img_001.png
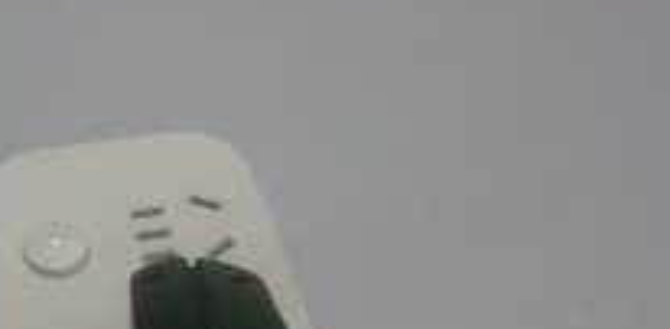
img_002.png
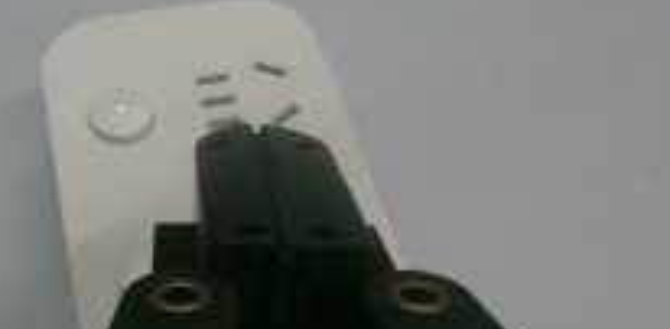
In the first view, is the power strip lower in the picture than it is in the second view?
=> yes
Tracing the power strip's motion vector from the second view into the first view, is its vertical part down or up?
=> down
